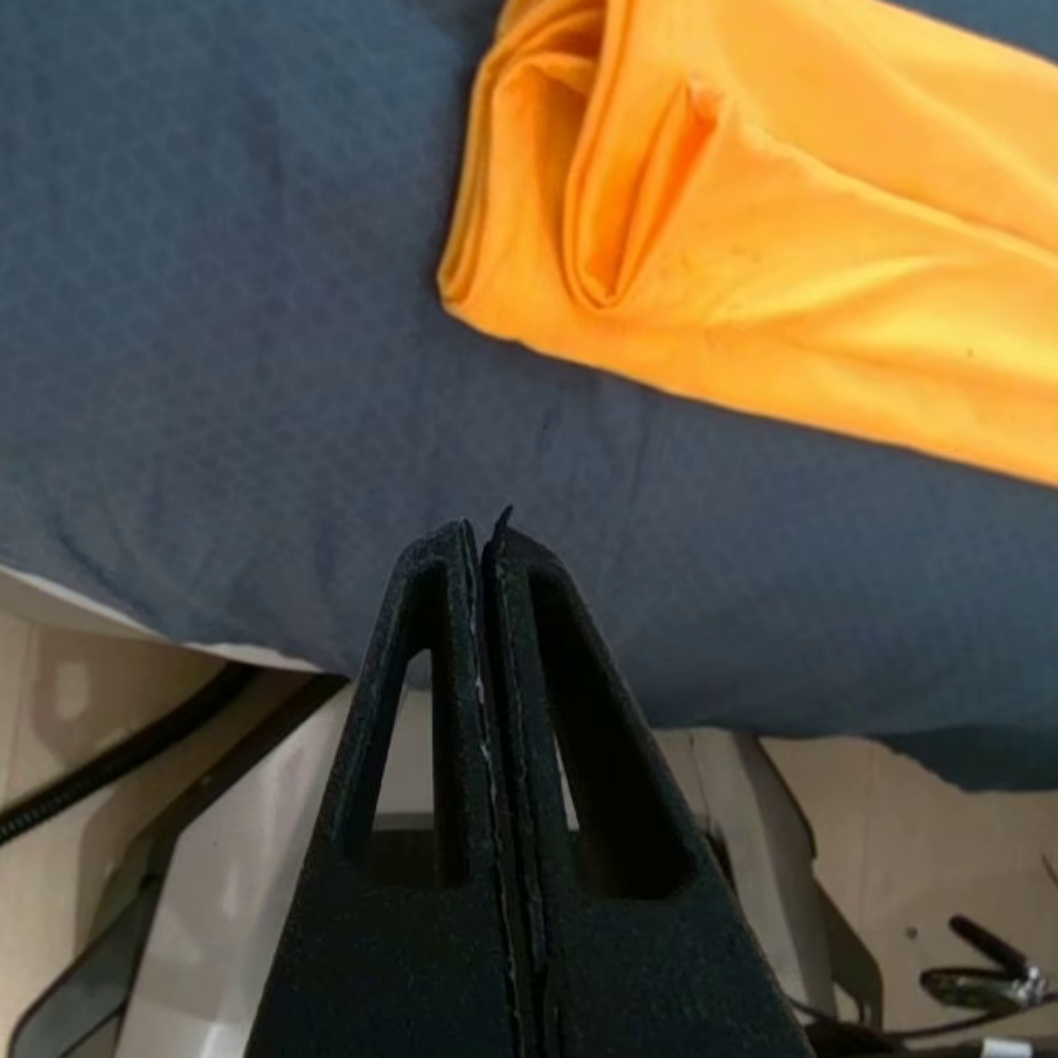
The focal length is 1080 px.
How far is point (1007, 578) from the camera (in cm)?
38.1
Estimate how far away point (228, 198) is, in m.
0.270
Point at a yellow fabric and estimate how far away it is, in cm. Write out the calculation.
Location: (898, 238)
Opposite edges: (926, 451), (1022, 53)
Size in pixels = sqrt((1022 - 926)^2 + (451 - 53)^2) = 409 px
Physical size: about 11.7 cm
Depth = focal length * physical size / size in pixels = 1080 * 11.7 / 409 = 30.9 cm
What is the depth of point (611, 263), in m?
0.281
